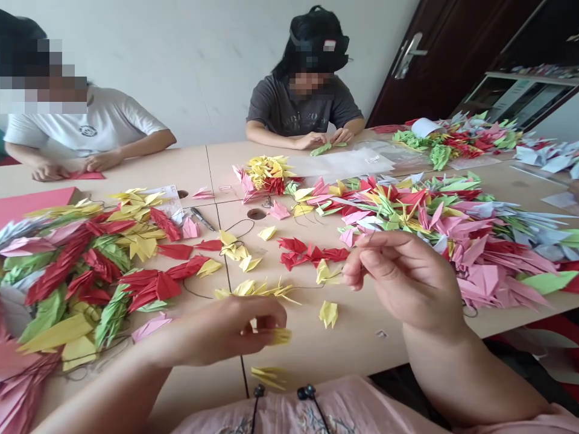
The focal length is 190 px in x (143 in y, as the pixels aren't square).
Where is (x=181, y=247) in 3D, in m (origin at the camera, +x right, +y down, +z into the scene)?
(-0.241, 0.091, 0.400)

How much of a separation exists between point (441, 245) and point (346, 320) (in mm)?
255

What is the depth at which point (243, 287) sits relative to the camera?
1.126ft

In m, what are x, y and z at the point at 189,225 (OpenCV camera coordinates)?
(-0.243, 0.027, 0.436)

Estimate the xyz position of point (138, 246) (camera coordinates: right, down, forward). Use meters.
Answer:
(-0.320, 0.083, 0.373)

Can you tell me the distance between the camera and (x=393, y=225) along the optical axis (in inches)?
17.73

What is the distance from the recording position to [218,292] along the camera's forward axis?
1.071 feet

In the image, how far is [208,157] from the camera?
73.4cm

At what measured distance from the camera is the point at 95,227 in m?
0.366

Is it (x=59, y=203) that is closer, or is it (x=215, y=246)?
(x=215, y=246)

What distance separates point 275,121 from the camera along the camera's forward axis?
93.5 centimetres

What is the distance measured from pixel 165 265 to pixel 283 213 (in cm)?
31.0

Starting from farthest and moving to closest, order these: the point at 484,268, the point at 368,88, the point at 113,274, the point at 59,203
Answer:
the point at 368,88, the point at 59,203, the point at 484,268, the point at 113,274

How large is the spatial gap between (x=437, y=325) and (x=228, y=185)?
59.7 centimetres

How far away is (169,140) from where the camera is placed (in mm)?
777

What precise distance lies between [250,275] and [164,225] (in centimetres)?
26.0

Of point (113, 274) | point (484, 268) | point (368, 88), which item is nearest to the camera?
point (113, 274)

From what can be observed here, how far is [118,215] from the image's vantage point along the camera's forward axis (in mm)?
435

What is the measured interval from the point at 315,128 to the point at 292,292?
1033 millimetres

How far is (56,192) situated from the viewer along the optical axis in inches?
20.92

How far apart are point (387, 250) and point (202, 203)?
500mm

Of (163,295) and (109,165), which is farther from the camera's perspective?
(109,165)

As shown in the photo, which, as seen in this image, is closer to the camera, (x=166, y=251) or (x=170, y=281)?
(x=170, y=281)
